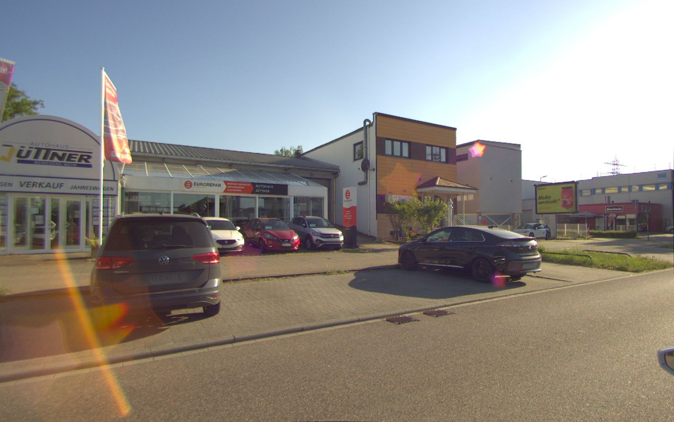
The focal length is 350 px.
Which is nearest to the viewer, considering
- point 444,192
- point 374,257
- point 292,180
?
point 374,257

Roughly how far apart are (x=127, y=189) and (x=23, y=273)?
7428 millimetres

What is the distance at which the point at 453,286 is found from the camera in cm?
836

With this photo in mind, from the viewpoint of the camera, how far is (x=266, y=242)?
49.0 feet

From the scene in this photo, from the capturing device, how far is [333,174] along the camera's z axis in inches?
1157

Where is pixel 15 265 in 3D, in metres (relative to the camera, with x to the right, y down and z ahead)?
(-9.96, 1.53, 10.63)

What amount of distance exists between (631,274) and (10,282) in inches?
657

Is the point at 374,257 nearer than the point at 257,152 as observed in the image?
Yes

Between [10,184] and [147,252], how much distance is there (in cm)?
1165

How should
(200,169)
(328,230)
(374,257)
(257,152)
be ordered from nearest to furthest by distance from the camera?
(374,257) < (328,230) < (200,169) < (257,152)

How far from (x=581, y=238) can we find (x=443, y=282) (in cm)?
2573

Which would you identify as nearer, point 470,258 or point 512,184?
point 470,258

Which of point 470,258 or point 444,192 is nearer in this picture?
point 470,258

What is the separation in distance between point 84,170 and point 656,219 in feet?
219

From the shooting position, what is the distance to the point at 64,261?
37.4 feet

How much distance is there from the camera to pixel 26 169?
41.0 feet

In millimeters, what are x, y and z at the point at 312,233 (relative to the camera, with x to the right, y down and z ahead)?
(-1295, 917, 16721)

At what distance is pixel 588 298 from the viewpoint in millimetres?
7098

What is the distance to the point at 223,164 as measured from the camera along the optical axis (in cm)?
2477

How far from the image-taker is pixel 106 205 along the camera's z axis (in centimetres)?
1369

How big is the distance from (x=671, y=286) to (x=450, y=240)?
511cm

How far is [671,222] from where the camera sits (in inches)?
1843

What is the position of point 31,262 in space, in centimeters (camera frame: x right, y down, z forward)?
(-979, 151, 1099)
